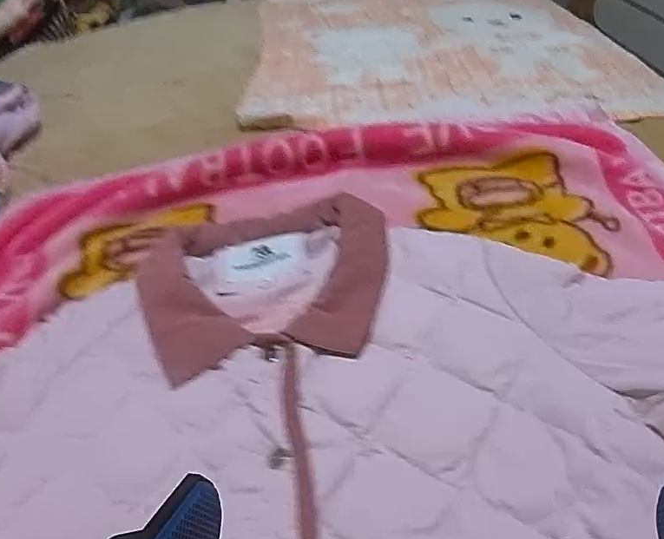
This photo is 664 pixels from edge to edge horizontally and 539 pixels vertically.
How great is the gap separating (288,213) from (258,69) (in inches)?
21.50

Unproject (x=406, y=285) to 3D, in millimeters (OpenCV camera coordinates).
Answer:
(62, 13, 443)

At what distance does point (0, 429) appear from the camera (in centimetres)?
37.7

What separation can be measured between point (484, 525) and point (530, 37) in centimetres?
102.4

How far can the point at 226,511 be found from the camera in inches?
12.58

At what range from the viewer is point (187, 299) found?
0.455 m

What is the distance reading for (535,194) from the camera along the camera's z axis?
1.854 feet

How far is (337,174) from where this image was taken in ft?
2.072

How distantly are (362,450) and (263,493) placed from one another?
7.2 cm

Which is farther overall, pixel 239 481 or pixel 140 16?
pixel 140 16

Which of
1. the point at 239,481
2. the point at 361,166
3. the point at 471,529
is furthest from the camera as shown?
the point at 361,166

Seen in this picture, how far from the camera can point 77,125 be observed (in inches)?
36.28

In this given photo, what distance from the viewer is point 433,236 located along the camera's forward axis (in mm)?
492

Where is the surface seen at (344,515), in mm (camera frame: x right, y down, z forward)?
(4, 150, 306)

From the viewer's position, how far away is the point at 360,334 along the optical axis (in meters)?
0.411

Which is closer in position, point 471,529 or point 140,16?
point 471,529

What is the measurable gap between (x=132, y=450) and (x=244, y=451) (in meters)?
0.089

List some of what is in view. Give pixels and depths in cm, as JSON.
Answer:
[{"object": "pink cartoon blanket", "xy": [619, 166], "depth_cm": 57.7}, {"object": "orange-and-white blanket", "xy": [454, 44], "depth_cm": 98.3}, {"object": "pink quilted coat", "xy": [437, 461], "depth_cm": 32.0}]
